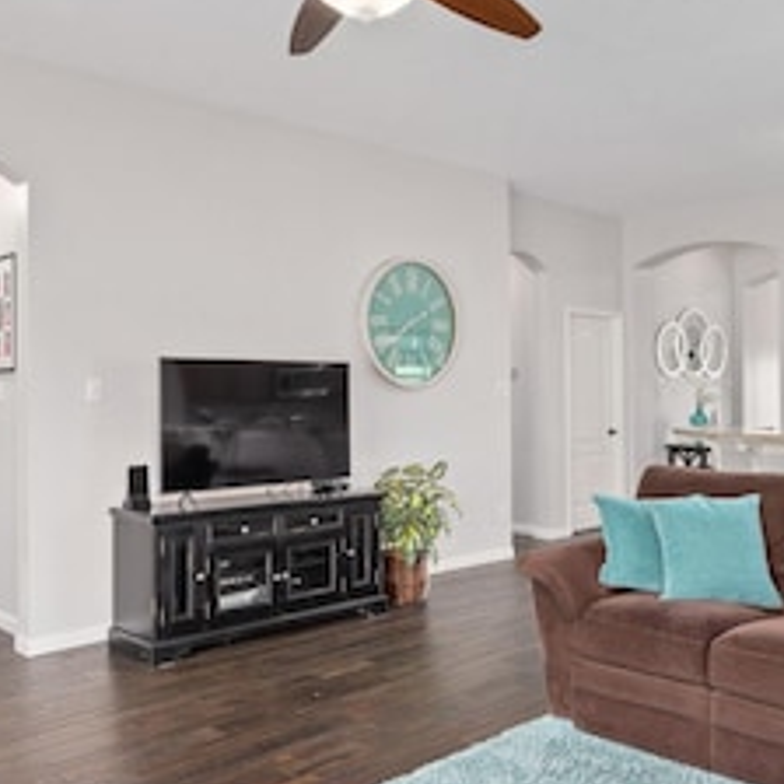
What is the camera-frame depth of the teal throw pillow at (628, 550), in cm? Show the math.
Edge pixels: (625, 496), (632, 591)
Real span across the view ≈ 34.7 cm
Span in the image = √((632 − 625)² + (591 − 496)²) = 95 px
Focal length ≈ 910 px
Depth = focal length × real span ÷ span in the image = 910 × 34.7 ÷ 95 = 332.4 cm
